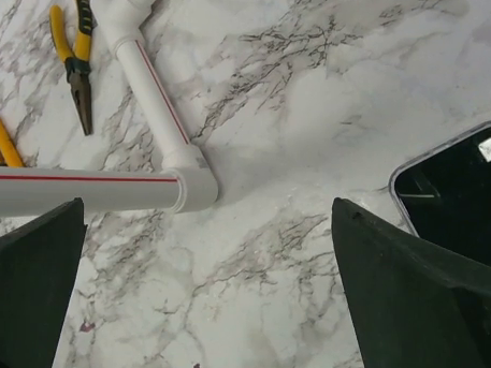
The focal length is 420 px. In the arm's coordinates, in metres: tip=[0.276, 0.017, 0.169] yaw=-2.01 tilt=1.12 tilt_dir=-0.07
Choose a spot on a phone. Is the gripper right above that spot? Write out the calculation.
Phone: at (480, 196)
Spot straight below the gripper: (359, 206)
Error right in the picture ≈ 0.070 m
Error up in the picture ≈ 0.004 m
Picture right, in the arm's axes = (cos(yaw), sin(yaw)) = (cos(-2.01), sin(-2.01)) = (-0.425, -0.905)
Picture up, in the arm's axes = (-sin(yaw), cos(yaw)) = (0.905, -0.425)
Move = error right × picture right + error up × picture up = 0.070 × (-0.425, -0.905) + 0.004 × (0.905, -0.425) = (-0.026, -0.065) m
Target = tip + move = (0.276, 0.017) + (-0.026, -0.065) = (0.250, -0.048) m
Length of the move = √((-0.026)² + (-0.065)²) = 0.070 m
Lined up (within 0.02 m)? 0.070 ≥ 0.02, so no
